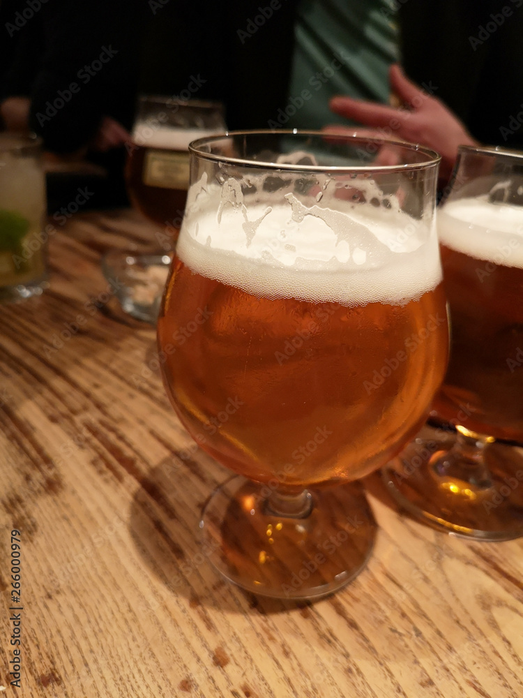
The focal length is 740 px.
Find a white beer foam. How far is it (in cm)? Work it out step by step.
Location: (312, 252)
Endpoints: (178, 239), (440, 266)
Size in pixels = √((440 − 178)² + (266 − 239)²) = 263 px
Real size ≈ 8.0 cm
Distance = focal length × real size ÷ size in pixels = 740 × 8.0 ÷ 263 = 22.5 cm
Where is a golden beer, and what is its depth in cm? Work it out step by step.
Location: (298, 354)
Endpoints: (158, 321), (436, 388)
Size in pixels = √((436 − 158)² + (388 − 321)²) = 286 px
Real size ≈ 8.8 cm
Distance = focal length × real size ÷ size in pixels = 740 × 8.8 ÷ 286 = 22.8 cm
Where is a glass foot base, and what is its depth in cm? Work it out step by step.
Location: (288, 539)
Endpoints: (203, 535), (373, 543)
Size in pixels = √((373 − 203)² + (543 − 535)²) = 170 px
Real size ≈ 6.5 cm
Distance = focal length × real size ÷ size in pixels = 740 × 6.5 ÷ 170 = 28.3 cm
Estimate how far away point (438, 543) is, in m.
0.281
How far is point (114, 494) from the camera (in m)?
0.291
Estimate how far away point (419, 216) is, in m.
0.240
